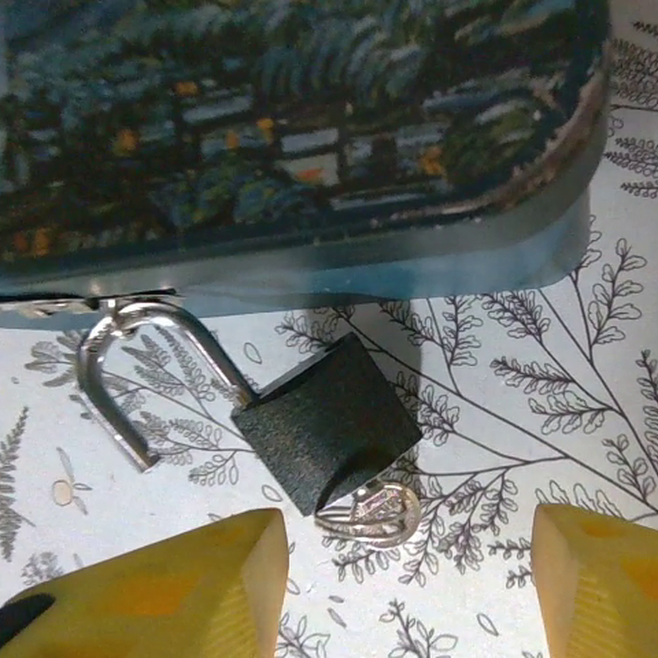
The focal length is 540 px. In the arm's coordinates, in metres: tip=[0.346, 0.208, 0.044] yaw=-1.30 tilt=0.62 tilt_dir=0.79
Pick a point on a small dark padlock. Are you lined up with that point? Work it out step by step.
Small dark padlock: pixel (331, 425)
Where the gripper would land, going straight down: (454, 494)
Error right in the image: about -0.019 m
Error up in the image: about 0.018 m
Image right, in the arm's axes = (cos(yaw), sin(yaw)) = (cos(-1.30), sin(-1.30)) = (0.267, -0.964)
Image up, in the arm's axes = (-sin(yaw), cos(yaw)) = (0.964, 0.267)
Move = error right * image right + error up * image up = -0.019 * (0.267, -0.964) + 0.018 * (0.964, 0.267) = (0.012, 0.023) m
Target = tip + move = (0.346, 0.208) + (0.012, 0.023) = (0.358, 0.231) m
Length of the move = sqrt(0.012^2 + 0.023^2) = 0.026 m
Lined up (within 0.02 m)? 0.026 >= 0.02, so no
